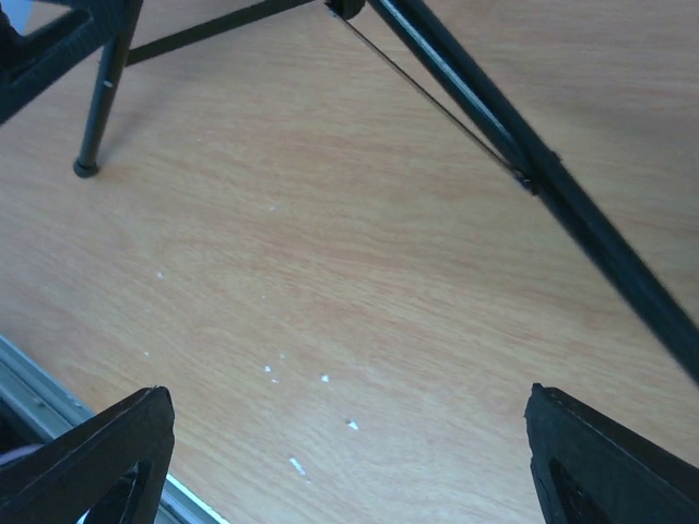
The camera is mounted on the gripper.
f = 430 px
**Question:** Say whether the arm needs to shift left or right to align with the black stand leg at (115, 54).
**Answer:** Left

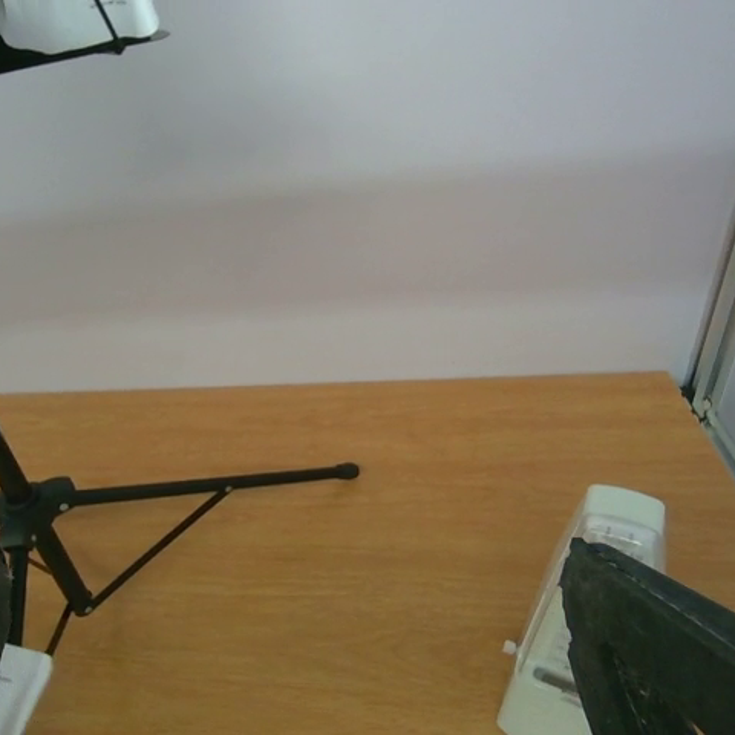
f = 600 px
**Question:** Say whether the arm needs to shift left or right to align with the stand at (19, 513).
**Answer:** Left

